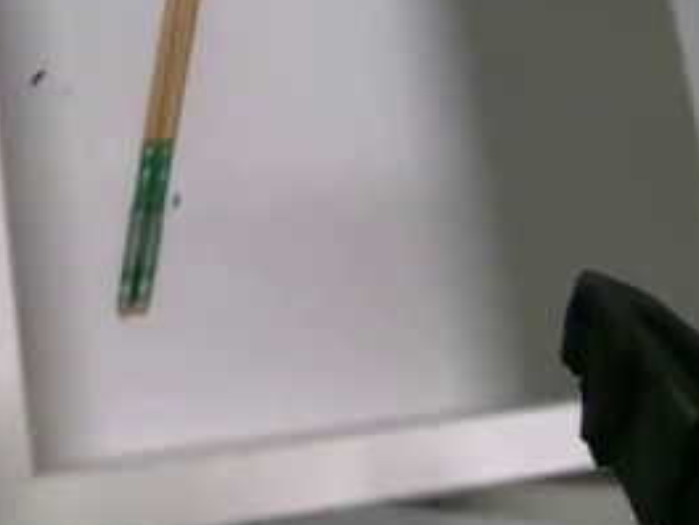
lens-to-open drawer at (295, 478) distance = 8.7 inches
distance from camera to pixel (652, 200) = 17.7 inches
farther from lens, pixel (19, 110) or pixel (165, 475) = pixel (19, 110)
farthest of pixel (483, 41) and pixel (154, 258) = pixel (483, 41)
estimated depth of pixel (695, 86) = 9.4 inches
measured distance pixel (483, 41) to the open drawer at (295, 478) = 11.0 inches
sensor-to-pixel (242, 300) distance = 14.5 inches
